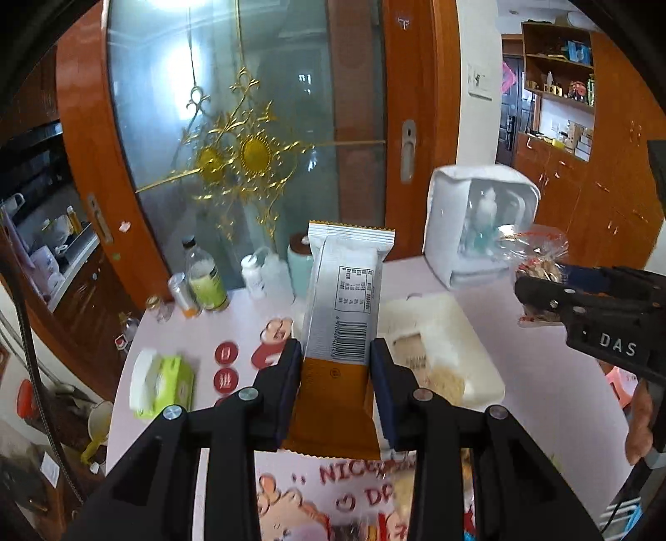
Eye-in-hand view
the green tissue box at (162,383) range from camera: 362 mm.
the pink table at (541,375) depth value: 382 mm.
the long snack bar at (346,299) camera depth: 127 mm.
